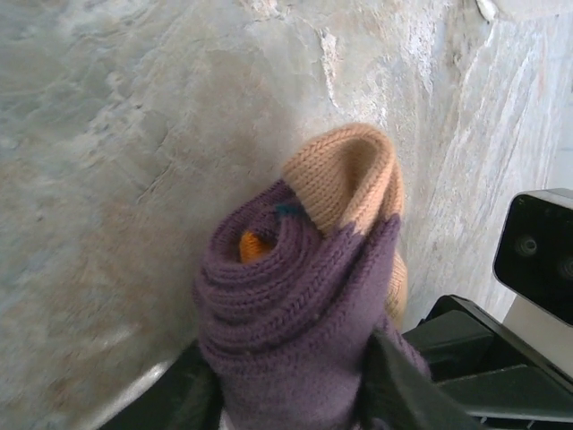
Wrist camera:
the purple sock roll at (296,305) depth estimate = 2.7 inches.
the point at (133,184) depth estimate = 3.2 inches.
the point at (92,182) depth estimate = 3.0 inches.
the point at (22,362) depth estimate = 2.8 inches.
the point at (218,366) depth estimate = 2.8 inches.
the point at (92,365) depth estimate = 3.2 inches.
